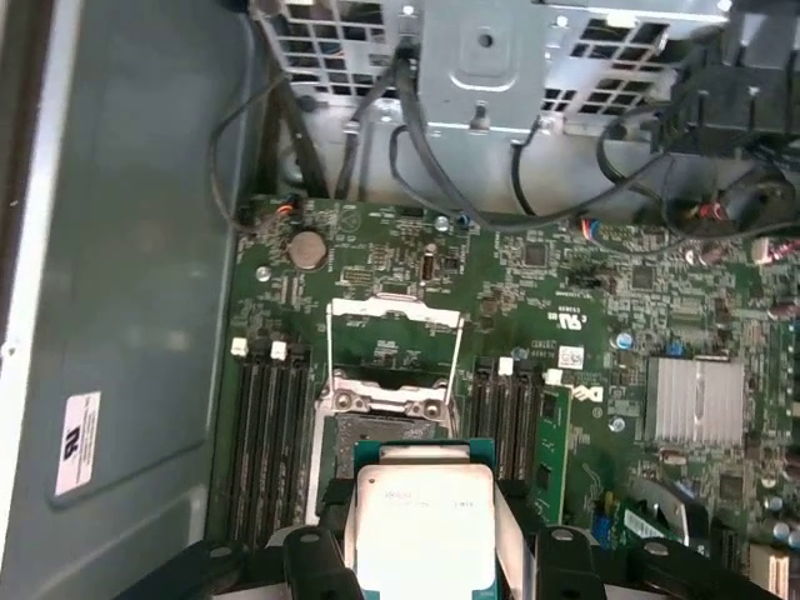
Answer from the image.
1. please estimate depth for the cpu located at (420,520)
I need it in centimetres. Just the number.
15
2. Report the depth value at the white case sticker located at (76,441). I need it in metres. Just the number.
0.16
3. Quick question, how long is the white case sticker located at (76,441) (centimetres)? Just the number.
3
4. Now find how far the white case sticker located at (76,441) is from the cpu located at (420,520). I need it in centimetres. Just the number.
11
